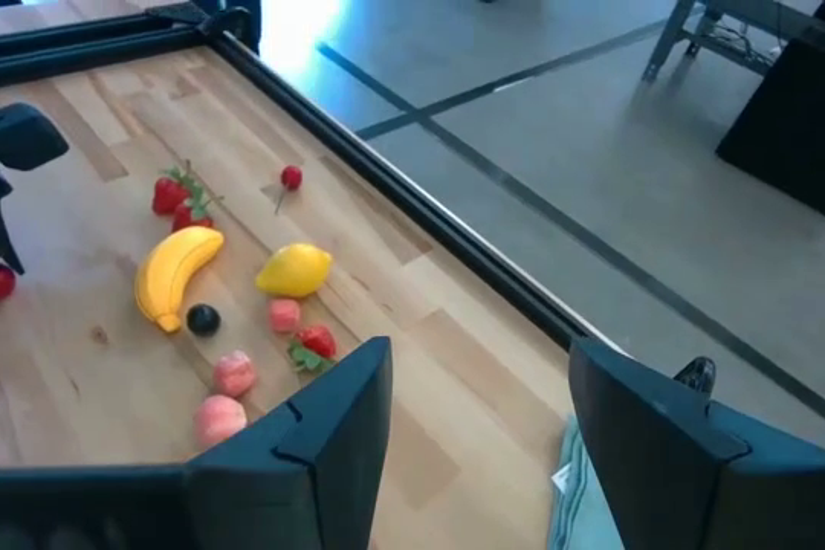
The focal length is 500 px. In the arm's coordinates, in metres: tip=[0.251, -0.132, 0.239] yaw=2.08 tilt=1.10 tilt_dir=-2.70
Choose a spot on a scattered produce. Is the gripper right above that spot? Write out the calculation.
Scattered produce: at (232, 376)
Where the gripper would land: below the picture
Offset right in the picture: about -0.127 m
Offset up in the picture: about 0.115 m
Picture right, in the arm's axes = (cos(yaw), sin(yaw)) = (cos(2.08), sin(2.08)) = (-0.487, 0.873)
Picture up, in the arm's axes = (-sin(yaw), cos(yaw)) = (-0.873, -0.487)
Move = offset right * picture right + offset up * picture up = -0.127 * (-0.487, 0.873) + 0.115 * (-0.873, -0.487) = (-0.039, -0.167) m
Goal = tip + move = (0.251, -0.132) + (-0.039, -0.167) = (0.212, -0.299) m
Distance to move = sqrt((-0.039)^2 + (-0.167)^2) = 0.171 m
Lined up (within 0.02 m)? 0.171 >= 0.02, so no
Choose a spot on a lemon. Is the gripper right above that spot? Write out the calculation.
Lemon: at (291, 277)
Where the gripper would land: below the picture
Offset right in the picture: about -0.105 m
Offset up in the picture: about 0.200 m
Picture right, in the arm's axes = (cos(yaw), sin(yaw)) = (cos(2.08), sin(2.08)) = (-0.487, 0.873)
Picture up, in the arm's axes = (-sin(yaw), cos(yaw)) = (-0.873, -0.487)
Move = offset right * picture right + offset up * picture up = -0.105 * (-0.487, 0.873) + 0.200 * (-0.873, -0.487) = (-0.123, -0.189) m
Goal = tip + move = (0.251, -0.132) + (-0.123, -0.189) = (0.128, -0.321) m
Distance to move = sqrt((-0.123)^2 + (-0.189)^2) = 0.225 m
Lined up (within 0.02 m)? 0.225 >= 0.02, so no
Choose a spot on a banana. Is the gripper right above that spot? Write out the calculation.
Banana: at (190, 246)
Where the gripper would land: below the picture
Offset right in the picture: about -0.189 m
Offset up in the picture: about 0.222 m
Picture right, in the arm's axes = (cos(yaw), sin(yaw)) = (cos(2.08), sin(2.08)) = (-0.487, 0.873)
Picture up, in the arm's axes = (-sin(yaw), cos(yaw)) = (-0.873, -0.487)
Move = offset right * picture right + offset up * picture up = -0.189 * (-0.487, 0.873) + 0.222 * (-0.873, -0.487) = (-0.102, -0.273) m
Goal = tip + move = (0.251, -0.132) + (-0.102, -0.273) = (0.149, -0.405) m
Distance to move = sqrt((-0.102)^2 + (-0.273)^2) = 0.291 m
Lined up (within 0.02 m)? 0.291 >= 0.02, so no
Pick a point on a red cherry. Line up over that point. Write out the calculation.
Red cherry: at (291, 177)
Where the gripper would land: below the picture
Offset right in the picture: about -0.135 m
Offset up in the picture: about 0.337 m
Picture right, in the arm's axes = (cos(yaw), sin(yaw)) = (cos(2.08), sin(2.08)) = (-0.487, 0.873)
Picture up, in the arm's axes = (-sin(yaw), cos(yaw)) = (-0.873, -0.487)
Move = offset right * picture right + offset up * picture up = -0.135 * (-0.487, 0.873) + 0.337 * (-0.873, -0.487) = (-0.228, -0.282) m
Goal = tip + move = (0.251, -0.132) + (-0.228, -0.282) = (0.023, -0.414) m
Distance to move = sqrt((-0.228)^2 + (-0.282)^2) = 0.363 m
Lined up already (within 0.02 m)? 0.363 >= 0.02, so no
